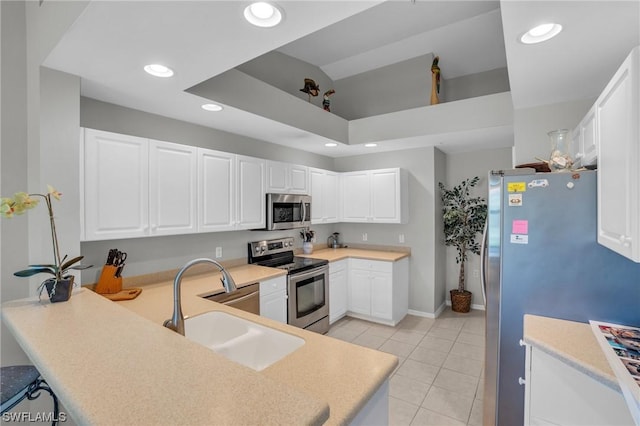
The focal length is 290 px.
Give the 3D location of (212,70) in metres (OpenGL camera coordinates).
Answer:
(-0.69, 0.91, -1.85)

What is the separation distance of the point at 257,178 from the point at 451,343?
294cm

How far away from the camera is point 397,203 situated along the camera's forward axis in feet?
13.4

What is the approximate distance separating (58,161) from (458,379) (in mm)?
3573

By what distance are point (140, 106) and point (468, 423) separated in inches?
142

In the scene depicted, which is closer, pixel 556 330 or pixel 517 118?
pixel 556 330

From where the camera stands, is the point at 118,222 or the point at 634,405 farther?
the point at 118,222

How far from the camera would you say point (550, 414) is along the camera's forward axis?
1.53 meters

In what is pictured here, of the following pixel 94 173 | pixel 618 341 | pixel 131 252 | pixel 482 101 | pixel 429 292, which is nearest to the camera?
pixel 618 341

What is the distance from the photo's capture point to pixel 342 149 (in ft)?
14.2

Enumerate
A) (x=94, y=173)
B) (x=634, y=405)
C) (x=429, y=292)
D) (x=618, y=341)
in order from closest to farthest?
1. (x=634, y=405)
2. (x=618, y=341)
3. (x=94, y=173)
4. (x=429, y=292)

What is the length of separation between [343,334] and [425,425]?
161 cm

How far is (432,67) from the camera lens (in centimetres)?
384

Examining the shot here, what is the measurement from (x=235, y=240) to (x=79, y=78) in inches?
77.6

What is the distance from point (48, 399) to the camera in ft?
5.82

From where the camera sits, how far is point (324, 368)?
114 centimetres

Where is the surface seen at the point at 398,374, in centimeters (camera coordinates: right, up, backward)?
(75, -154, -277)

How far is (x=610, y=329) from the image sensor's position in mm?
1555

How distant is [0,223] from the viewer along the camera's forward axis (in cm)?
175

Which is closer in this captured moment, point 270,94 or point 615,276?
point 615,276

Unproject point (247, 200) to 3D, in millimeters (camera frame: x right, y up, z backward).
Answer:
(-775, 134, -3100)

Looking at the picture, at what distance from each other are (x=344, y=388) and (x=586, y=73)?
2.57 metres

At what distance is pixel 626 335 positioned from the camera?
4.83 ft
